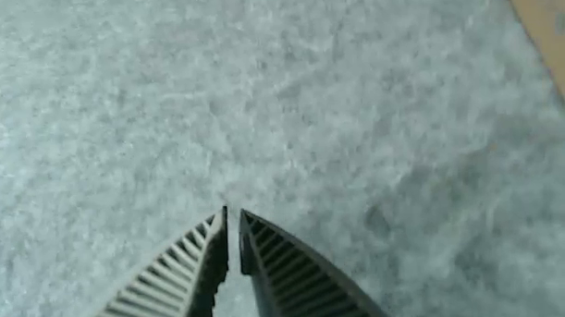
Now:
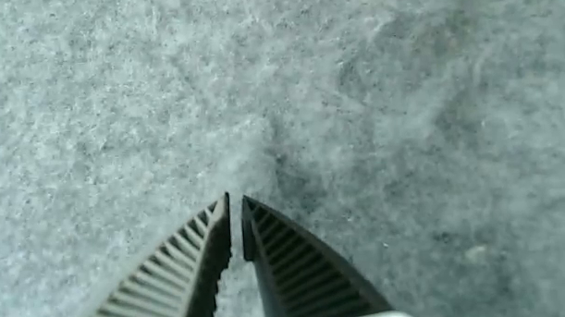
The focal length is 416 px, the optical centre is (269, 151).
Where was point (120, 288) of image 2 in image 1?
on the gripper
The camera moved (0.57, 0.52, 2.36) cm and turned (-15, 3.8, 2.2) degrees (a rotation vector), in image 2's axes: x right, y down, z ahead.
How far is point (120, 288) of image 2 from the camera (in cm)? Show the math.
Same point in image 1: it moves with the camera, so can't triangulate
Depth ≈ 9.4 cm
